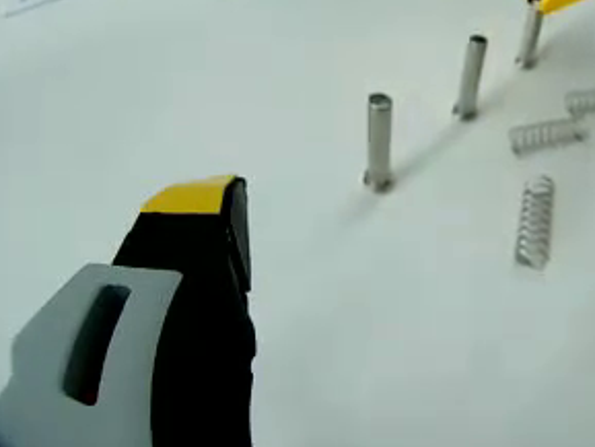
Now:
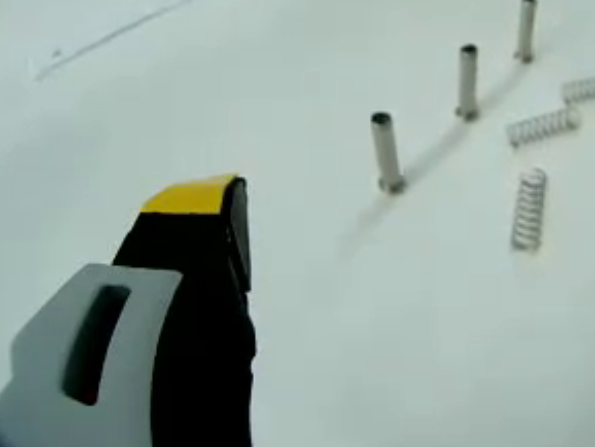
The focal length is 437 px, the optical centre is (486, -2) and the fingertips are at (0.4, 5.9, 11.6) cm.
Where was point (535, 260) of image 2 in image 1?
[540, 275]
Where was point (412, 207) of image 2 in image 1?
[404, 205]
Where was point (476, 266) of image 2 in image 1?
[477, 275]
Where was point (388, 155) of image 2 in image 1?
[381, 145]
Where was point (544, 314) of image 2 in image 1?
[552, 336]
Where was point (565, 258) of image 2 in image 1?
[571, 275]
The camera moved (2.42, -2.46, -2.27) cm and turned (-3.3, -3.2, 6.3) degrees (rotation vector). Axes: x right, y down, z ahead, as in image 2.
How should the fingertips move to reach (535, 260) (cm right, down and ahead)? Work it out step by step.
Match in image 1: (540, 275)
Lens distortion: too large to triangulate
Depth by eye ≈ 20.6 cm
Right of the camera ≈ 2.6 cm
Down from the camera ≈ 14.3 cm
From the fingertips = (right, down, depth) − fingertips = (2.6, 14.3, 20.6) − (0.4, 5.9, 11.6) = (2.2, 8.4, 9.0) cm
Between the fingers? no
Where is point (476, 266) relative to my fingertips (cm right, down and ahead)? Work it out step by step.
Match in image 1: (477, 275)
Lens distortion: too large to triangulate
Depth by eye ≈ 20.1 cm
Right of the camera ≈ -0.5 cm
Down from the camera ≈ 14.3 cm
From the fingertips = (right, down, depth) − fingertips = (-0.5, 14.3, 20.1) − (0.4, 5.9, 11.6) = (-0.9, 8.4, 8.5) cm
Between the fingers? no
